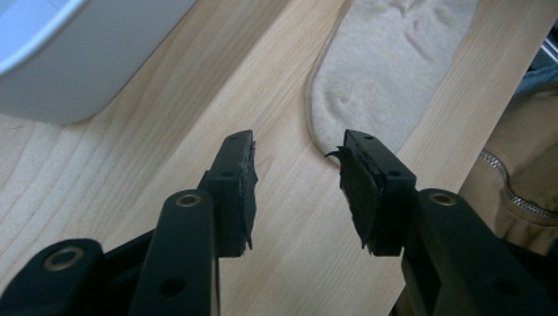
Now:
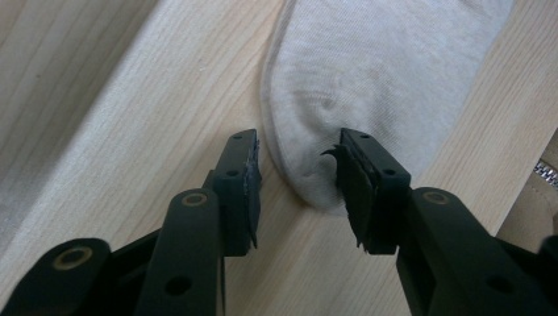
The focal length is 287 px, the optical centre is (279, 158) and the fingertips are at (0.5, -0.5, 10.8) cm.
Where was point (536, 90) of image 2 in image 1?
[481, 98]
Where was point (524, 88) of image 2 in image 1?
[472, 96]
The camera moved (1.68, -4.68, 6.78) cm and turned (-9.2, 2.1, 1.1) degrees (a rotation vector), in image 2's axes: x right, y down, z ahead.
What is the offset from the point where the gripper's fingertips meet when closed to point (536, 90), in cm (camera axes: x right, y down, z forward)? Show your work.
Same point in image 1: (481, 98)
Lens distortion: small
Without the rotation = (481, 98) rotated by (9.2, -2.1, -1.1) degrees = (473, 46)
Disparity in x = 473 - 536 = -63 px
Pixels from centre = 473 - 279 = 194 px
Depth = (focal length * move right - pixels from centre * move ahead) / disparity = (287 * 1.68 - 194 * 6.78) / (-63) = (482.16 - 1315.32) / (-63) = -833.16 / (-63) = 13.2 cm
Right of the camera: about 12.0 cm
Down from the camera: about -3.2 cm
Offset = (right, down, depth) - fingertips = (12.0, -3.2, 13.2) - (0.5, -0.5, 10.8) = (11.5, -2.7, 2.4) cm
Between the fingers? no
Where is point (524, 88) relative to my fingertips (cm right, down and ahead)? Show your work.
Same point in image 1: (472, 96)
Lens distortion: small
Without the rotation = (472, 96) rotated by (9.2, -2.1, -1.1) degrees = (464, 44)
Disparity in x = 464 - 524 = -60 px
Pixels from centre = 464 - 279 = 185 px
Depth = (focal length * move right - pixels from centre * move ahead) / disparity = (287 * 1.68 - 185 * 6.78) / (-60) = (482.16 - 1254.3) / (-60) = -772.14 / (-60) = 12.9 cm
Right of the camera: about 11.2 cm
Down from the camera: about -3.1 cm
Offset = (right, down, depth) - fingertips = (11.2, -3.1, 12.9) - (0.5, -0.5, 10.8) = (10.7, -2.6, 2.1) cm
Between the fingers? no
